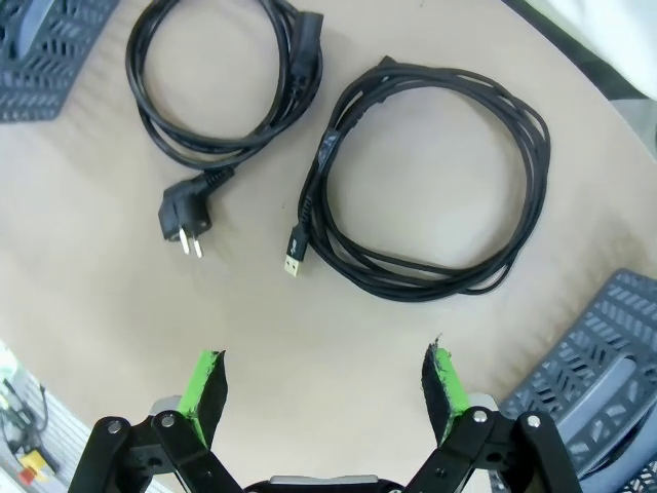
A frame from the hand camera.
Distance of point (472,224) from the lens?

Approximately 9.9 inches

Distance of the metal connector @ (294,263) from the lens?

Approximately 10.1 inches

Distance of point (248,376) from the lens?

Approximately 11.7 inches

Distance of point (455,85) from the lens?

Approximately 8.4 inches

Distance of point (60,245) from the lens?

Approximately 11.7 inches

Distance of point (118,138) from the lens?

Approximately 10.6 inches

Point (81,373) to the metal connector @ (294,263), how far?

Approximately 11.2 inches

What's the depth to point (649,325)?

Approximately 7.0 inches

